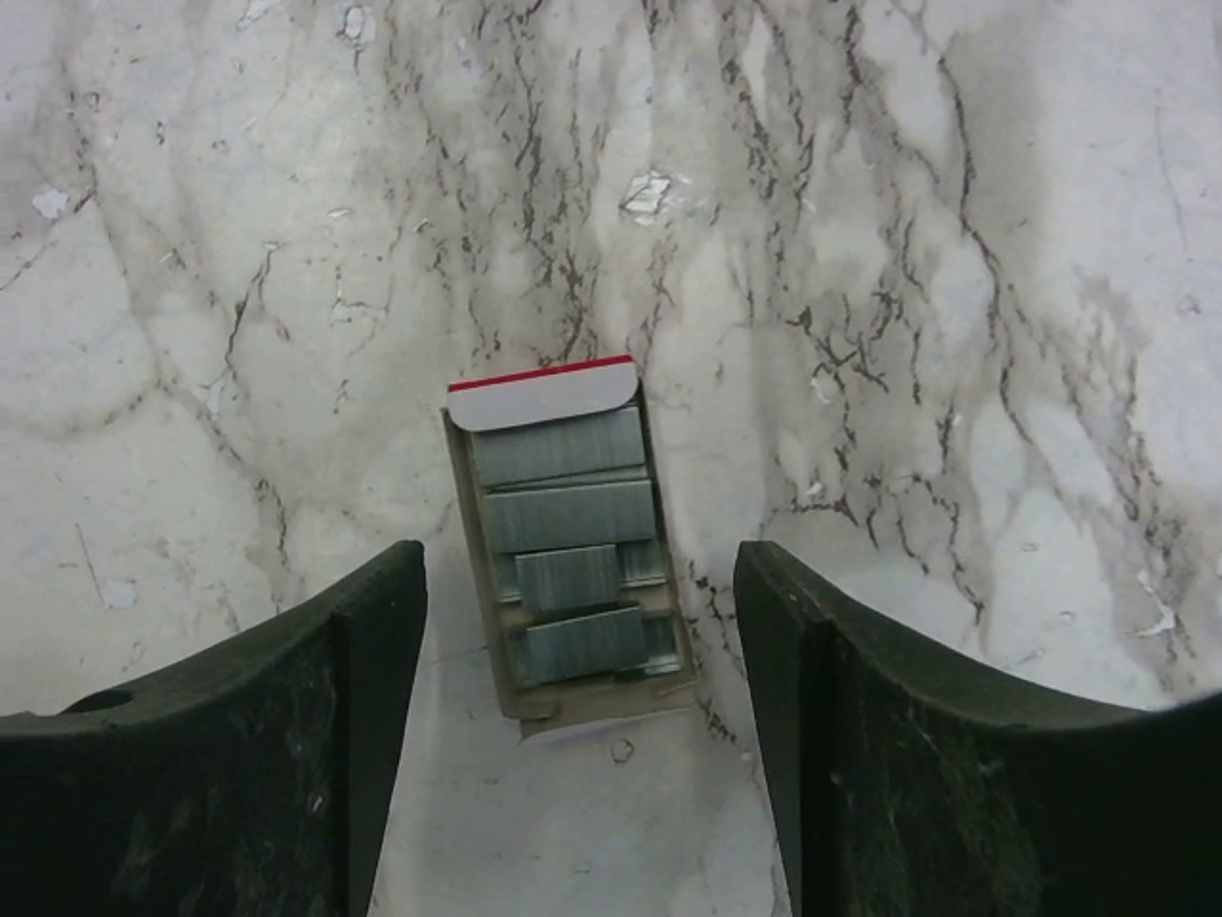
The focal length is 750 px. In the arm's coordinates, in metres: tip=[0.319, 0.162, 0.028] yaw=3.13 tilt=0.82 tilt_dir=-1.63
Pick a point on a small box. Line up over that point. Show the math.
Small box: at (548, 444)
Going straight down, the gripper lands at: (579, 549)
Offset right in the image ≈ -0.006 m
Offset up in the image ≈ 0.022 m
Image right, in the arm's axes = (cos(yaw), sin(yaw)) = (cos(3.13), sin(3.13)) = (-1.000, 0.012)
Image up, in the arm's axes = (-sin(yaw), cos(yaw)) = (-0.012, -1.000)
Move = offset right * image right + offset up * image up = -0.006 * (-1.000, 0.012) + 0.022 * (-0.012, -1.000) = (0.006, -0.022) m
Target = tip + move = (0.319, 0.162) + (0.006, -0.022) = (0.325, 0.140) m
Length of the move = sqrt(0.006^2 + (-0.022)^2) = 0.023 m
Already lined up (within 0.02 m)? 0.023 >= 0.02, so no
